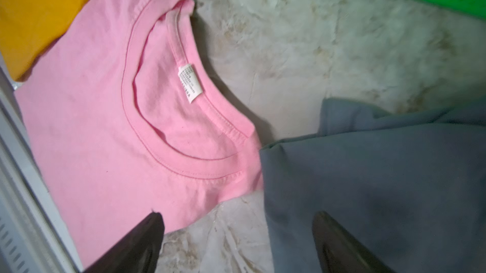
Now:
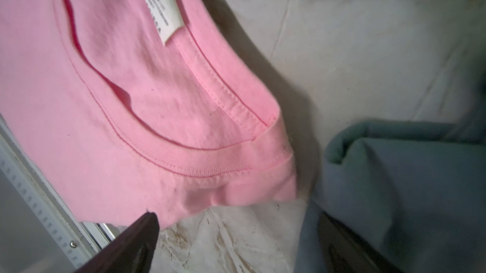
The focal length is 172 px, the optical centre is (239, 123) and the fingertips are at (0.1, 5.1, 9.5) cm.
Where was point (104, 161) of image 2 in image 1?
[139, 184]
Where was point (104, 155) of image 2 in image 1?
[141, 178]
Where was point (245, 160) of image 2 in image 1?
[240, 164]
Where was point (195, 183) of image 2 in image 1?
[210, 184]
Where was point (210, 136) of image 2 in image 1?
[218, 150]
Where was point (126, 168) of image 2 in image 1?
[159, 184]
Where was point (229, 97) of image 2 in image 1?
[228, 126]
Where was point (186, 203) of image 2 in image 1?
[204, 200]
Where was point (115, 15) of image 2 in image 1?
[162, 90]
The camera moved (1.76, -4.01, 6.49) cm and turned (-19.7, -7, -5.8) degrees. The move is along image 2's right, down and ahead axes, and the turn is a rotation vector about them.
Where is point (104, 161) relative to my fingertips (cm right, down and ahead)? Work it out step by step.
Same point in image 1: (139, 184)
Lens distortion: small
Corrected for the turn = (139, 184) rotated by (19.7, 7, 5.8) degrees = (167, 113)
Parallax in x = 167 - 104 = 63 px
Pixels from centre = 167 - 239 = -72 px
Depth = (focal length · move right - pixels from centre · move ahead) / parallax = (172 · 1.76 - (-72) · 6.49) / 63 = (302.72 - (-467.28)) / 63 = 770 / 63 = 12.2 cm
Right of the camera ≈ -9.6 cm
Down from the camera ≈ 2.5 cm
Offset = (right, down, depth) - fingertips = (-9.6, 2.5, 12.2) - (0.1, 5.1, 9.5) = (-9.7, -2.6, 2.7) cm
Would the fingertips close on that exact spot? no
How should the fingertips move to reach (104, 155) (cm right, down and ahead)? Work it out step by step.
Same point in image 1: (141, 178)
Lens distortion: small
Corrected for the turn = (141, 178) rotated by (19.7, 7, 5.8) degrees = (169, 108)
Parallax in x = 169 - 104 = 65 px
Pixels from centre = 169 - 239 = -70 px
Depth = (focal length · move right - pixels from centre · move ahead) / parallax = (172 · 1.76 - (-70) · 6.49) / 65 = (302.72 - (-454.3)) / 65 = 757.02 / 65 = 11.6 cm
Right of the camera ≈ -9.1 cm
Down from the camera ≈ 2.0 cm
Offset = (right, down, depth) - fingertips = (-9.1, 2.0, 11.6) - (0.1, 5.1, 9.5) = (-9.2, -3.1, 2.1) cm
Would the fingertips close on that exact spot? no
